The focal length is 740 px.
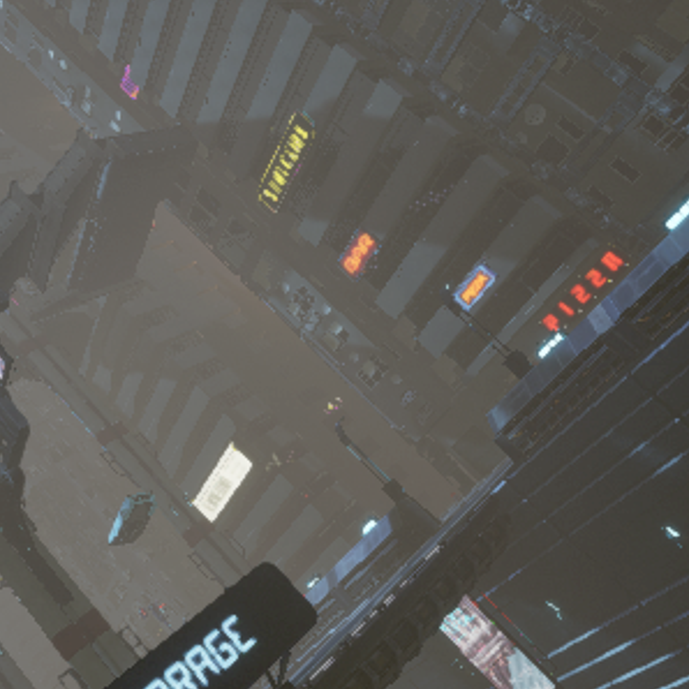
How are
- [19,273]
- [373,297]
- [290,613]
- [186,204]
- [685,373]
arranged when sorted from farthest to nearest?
[186,204] → [373,297] → [19,273] → [685,373] → [290,613]

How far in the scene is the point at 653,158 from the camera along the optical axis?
35181 millimetres

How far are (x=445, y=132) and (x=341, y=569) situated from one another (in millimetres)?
20996

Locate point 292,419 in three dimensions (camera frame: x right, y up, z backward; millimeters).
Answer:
(-4233, -5819, -56092)

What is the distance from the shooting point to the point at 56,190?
36.9 meters

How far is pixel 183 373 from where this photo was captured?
178ft

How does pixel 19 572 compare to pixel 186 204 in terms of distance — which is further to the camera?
pixel 186 204

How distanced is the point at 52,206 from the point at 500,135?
2105 centimetres

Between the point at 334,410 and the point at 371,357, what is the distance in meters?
15.6

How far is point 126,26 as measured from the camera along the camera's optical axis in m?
44.8

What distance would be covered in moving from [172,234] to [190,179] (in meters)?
18.6

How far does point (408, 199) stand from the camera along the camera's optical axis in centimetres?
3820

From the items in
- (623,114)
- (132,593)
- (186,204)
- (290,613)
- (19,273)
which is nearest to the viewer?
(290,613)

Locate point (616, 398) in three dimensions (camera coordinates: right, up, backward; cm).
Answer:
(836, -189, -2557)

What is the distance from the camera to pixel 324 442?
56.2 meters

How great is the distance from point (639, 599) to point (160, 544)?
57764mm

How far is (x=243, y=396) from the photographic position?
5589 centimetres

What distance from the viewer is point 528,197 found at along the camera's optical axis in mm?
36591

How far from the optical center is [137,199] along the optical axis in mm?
45290

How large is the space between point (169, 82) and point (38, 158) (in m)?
25.6

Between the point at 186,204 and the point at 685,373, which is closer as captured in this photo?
the point at 685,373

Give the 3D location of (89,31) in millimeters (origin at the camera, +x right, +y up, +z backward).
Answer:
(-16370, 19668, -46752)

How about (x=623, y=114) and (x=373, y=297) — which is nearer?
(x=623, y=114)
